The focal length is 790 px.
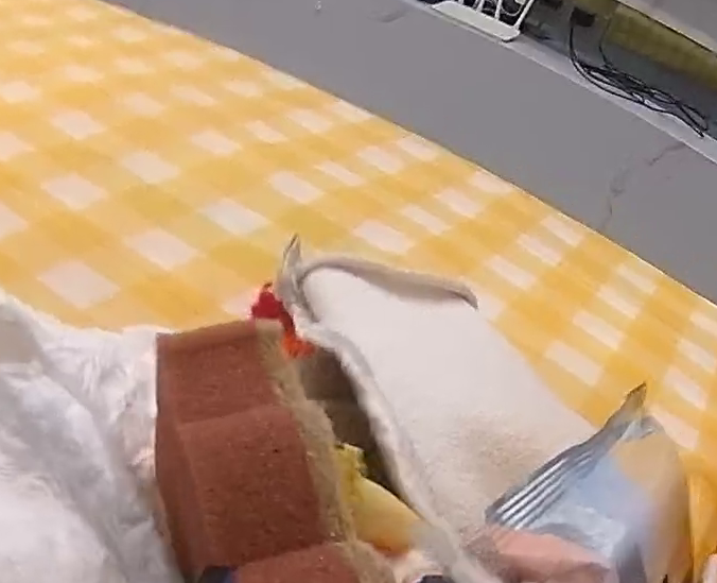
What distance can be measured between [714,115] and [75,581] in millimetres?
1854

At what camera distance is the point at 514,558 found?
16.6 centimetres

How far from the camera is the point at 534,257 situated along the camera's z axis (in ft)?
1.62

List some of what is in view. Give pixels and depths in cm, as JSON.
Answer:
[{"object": "brown sponge", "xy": [257, 463], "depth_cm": 15.0}]

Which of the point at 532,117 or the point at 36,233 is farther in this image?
the point at 532,117

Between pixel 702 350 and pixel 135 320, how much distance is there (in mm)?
348

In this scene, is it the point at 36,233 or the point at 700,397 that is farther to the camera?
the point at 700,397

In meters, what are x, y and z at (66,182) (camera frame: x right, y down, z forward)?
(-0.149, -0.059, 0.389)

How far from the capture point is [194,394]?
0.17 meters

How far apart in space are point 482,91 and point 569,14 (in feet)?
1.08

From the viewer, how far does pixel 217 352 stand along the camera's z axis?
0.588 feet

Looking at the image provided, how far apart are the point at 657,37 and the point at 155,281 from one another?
1.70m

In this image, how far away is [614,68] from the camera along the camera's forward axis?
5.887 ft

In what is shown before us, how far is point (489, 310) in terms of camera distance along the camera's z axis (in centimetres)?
41.2

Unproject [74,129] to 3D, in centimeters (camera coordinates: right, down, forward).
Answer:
(-16.5, -9.9, 44.3)

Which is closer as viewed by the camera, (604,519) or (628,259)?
(604,519)

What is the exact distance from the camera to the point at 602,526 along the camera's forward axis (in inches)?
7.06

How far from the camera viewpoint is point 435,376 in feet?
0.80
